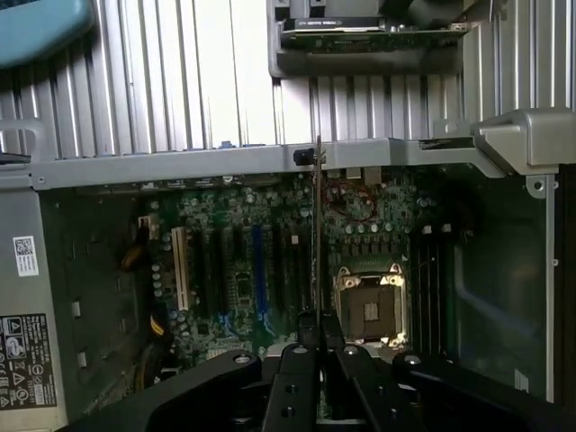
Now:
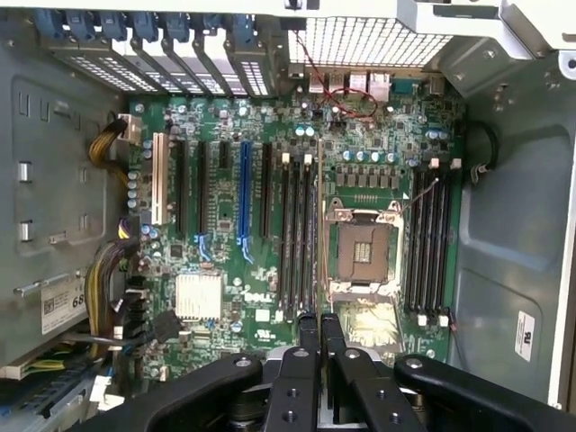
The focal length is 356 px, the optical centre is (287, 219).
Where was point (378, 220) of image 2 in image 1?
[382, 282]
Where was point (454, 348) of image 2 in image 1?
hidden
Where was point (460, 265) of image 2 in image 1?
[458, 315]
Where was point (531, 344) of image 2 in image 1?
hidden
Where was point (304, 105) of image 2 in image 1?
[306, 190]
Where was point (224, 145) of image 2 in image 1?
[237, 231]
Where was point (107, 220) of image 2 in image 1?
[139, 315]
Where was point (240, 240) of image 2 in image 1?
[261, 316]
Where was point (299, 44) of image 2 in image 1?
hidden
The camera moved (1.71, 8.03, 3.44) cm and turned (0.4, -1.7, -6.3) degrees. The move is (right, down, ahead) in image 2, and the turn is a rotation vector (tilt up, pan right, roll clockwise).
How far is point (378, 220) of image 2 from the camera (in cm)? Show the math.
Same point in image 1: (382, 282)
Lens distortion: small
Corrected for the turn = (382, 282) rotated by (-0.4, 1.7, 6.3) degrees = (386, 296)
Shift in y = 296 - 220 = 76 px
Pixels from centre = 296 - 219 = 77 px
Depth = (focal length · move down - pixels from centre · move ahead) / shift = (356 · 8.03 - 77 · 3.44) / 76 = (2858.68 - 264.88) / 76 = 2593.8 / 76 = 34.1 cm
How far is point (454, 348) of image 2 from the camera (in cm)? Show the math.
Same point in image 1: hidden, so can't triangulate
Estimated depth ≈ 33.8 cm
